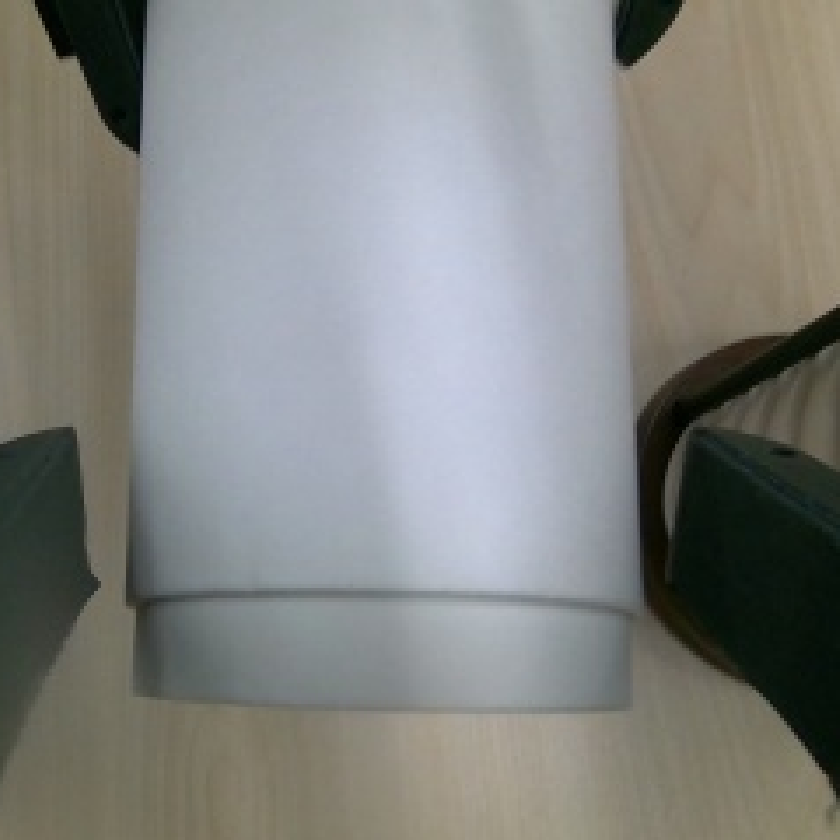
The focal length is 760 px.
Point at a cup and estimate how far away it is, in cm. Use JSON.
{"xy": [383, 351], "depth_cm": 8.8}
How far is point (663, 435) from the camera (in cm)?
22.6
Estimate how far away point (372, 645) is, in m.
0.083
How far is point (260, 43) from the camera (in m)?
0.097
